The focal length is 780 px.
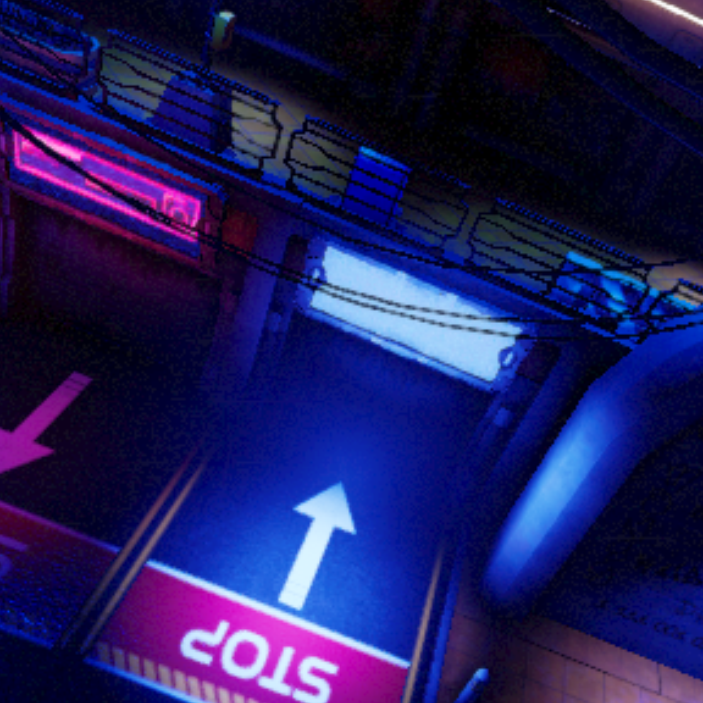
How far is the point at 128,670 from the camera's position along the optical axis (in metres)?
10.8

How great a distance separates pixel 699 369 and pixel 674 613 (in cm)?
503

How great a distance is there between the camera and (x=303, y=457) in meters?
14.9

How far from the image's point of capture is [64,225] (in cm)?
1466

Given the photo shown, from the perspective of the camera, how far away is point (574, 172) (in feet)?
55.9

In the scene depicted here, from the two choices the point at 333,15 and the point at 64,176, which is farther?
the point at 333,15

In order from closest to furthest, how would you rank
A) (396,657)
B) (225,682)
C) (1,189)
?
1. (225,682)
2. (396,657)
3. (1,189)

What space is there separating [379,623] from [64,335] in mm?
8189

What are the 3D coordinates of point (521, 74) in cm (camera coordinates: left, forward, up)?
(-365, 1643, 576)

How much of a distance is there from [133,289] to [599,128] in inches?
398

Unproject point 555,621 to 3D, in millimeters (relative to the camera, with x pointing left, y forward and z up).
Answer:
(-3627, 13177, -4764)

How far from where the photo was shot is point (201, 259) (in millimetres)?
13037

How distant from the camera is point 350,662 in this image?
11739 mm

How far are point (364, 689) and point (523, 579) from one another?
3.08m

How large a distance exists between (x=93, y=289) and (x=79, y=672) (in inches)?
284

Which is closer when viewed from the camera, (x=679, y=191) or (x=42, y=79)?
(x=42, y=79)

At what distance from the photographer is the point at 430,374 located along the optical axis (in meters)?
14.2

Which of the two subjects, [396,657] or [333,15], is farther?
[333,15]

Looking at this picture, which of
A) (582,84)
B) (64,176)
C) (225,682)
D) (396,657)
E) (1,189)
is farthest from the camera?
(582,84)

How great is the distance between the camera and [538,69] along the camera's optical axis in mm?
16268

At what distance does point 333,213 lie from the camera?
1228 cm

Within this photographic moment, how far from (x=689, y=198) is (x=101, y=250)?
12172mm

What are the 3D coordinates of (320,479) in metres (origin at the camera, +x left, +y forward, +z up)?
(0.49, 14.56, -2.43)
